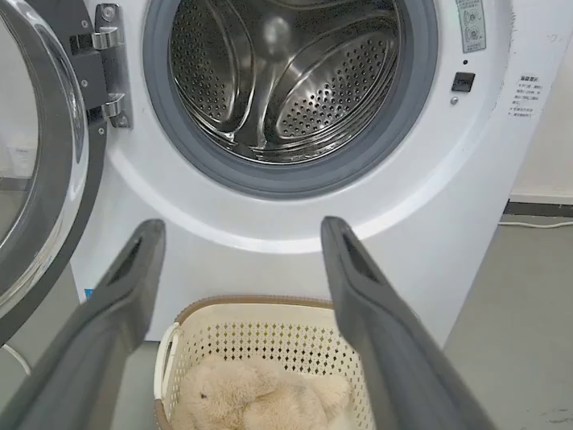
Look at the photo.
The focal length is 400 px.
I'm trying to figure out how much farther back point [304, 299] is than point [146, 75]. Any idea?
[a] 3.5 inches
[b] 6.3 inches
[b]
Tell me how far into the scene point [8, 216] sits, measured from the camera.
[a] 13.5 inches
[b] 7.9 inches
[a]
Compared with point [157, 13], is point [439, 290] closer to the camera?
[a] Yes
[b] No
[b]
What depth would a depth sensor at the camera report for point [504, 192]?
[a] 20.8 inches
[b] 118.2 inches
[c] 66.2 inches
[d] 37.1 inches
[a]
